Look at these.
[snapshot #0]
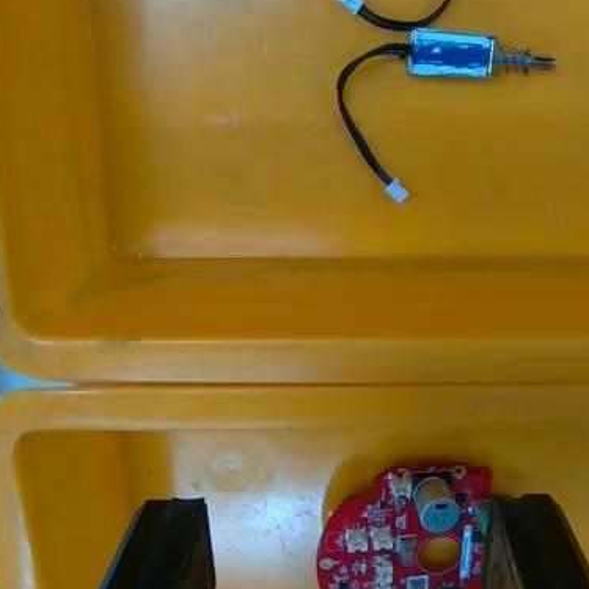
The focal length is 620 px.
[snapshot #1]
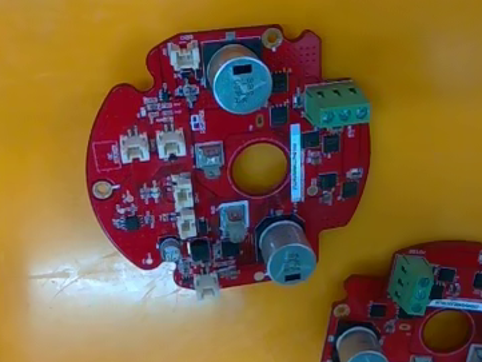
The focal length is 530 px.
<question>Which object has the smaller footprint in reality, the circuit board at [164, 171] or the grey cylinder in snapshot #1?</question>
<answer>The grey cylinder.</answer>
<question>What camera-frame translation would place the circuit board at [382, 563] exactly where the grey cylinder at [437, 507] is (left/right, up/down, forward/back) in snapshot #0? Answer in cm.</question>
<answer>Right by 2.1 cm, up by 3.3 cm and back by 1.9 cm.</answer>
